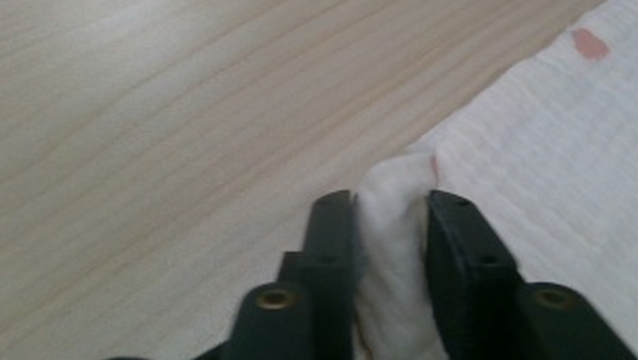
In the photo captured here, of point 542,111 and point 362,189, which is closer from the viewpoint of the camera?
point 362,189

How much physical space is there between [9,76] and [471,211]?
135 millimetres

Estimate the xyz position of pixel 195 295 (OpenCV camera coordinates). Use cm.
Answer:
(-2.9, 2.8, 10.6)

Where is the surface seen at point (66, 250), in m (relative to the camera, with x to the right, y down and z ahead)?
(-0.061, 0.017, 0.110)

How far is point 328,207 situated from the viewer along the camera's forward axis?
0.10m

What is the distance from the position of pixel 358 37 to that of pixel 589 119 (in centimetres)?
8.3

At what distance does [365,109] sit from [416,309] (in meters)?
0.07

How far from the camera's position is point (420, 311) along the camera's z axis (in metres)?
0.09

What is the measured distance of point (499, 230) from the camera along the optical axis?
12.0 cm

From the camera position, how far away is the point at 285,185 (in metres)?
0.12

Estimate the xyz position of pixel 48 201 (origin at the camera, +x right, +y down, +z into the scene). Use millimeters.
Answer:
(-68, 6, 116)

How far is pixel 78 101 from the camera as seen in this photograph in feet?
0.44

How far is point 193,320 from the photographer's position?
0.10 m

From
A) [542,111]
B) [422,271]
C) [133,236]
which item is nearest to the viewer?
[422,271]

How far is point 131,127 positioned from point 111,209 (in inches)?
1.02

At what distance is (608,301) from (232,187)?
10.5cm

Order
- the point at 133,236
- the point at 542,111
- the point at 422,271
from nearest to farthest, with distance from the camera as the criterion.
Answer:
1. the point at 422,271
2. the point at 133,236
3. the point at 542,111

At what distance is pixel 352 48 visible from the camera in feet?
0.50

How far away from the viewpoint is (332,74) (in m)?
0.15

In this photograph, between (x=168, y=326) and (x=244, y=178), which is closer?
(x=168, y=326)

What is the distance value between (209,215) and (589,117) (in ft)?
0.41

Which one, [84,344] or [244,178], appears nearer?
[84,344]

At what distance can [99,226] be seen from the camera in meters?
0.11
